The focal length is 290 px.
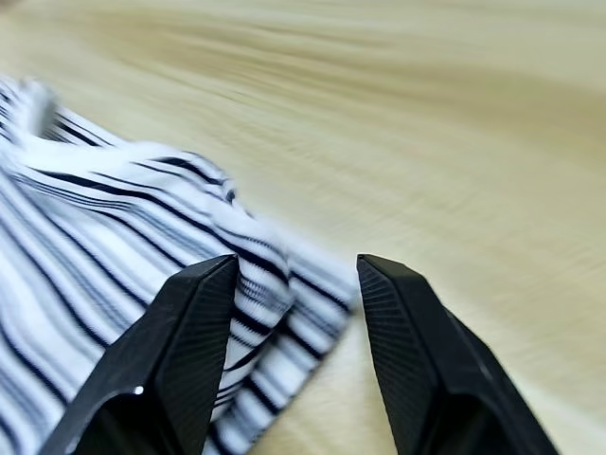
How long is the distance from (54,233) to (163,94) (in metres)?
0.126

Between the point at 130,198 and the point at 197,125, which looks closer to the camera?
the point at 130,198

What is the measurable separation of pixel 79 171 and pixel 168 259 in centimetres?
7.6

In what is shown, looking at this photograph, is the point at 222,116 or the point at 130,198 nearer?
the point at 130,198

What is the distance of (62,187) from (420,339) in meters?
0.175

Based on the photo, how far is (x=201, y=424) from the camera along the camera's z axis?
0.069 metres

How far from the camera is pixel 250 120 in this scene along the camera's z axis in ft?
0.568

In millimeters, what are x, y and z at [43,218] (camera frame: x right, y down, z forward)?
(-132, -13, 146)

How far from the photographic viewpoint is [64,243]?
0.135 meters

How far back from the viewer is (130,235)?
0.128 metres

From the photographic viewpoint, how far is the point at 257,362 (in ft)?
0.313

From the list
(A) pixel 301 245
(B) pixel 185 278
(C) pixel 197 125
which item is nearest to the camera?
(B) pixel 185 278

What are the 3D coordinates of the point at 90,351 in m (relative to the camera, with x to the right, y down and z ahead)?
(-0.077, 0.039, 0.105)

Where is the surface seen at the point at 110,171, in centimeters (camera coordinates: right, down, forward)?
(-9.3, -3.5, 14.0)

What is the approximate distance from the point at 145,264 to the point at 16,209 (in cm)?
10.2

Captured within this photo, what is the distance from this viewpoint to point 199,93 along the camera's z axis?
20.1cm

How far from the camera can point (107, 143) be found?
18.6 cm

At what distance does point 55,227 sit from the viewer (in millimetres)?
141

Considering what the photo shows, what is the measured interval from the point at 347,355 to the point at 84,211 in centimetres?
13.9

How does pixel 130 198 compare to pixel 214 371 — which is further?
pixel 130 198

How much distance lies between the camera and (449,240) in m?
0.110

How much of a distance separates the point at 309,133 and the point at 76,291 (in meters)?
0.132

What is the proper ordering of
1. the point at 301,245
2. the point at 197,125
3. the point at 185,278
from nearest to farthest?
the point at 185,278 < the point at 301,245 < the point at 197,125
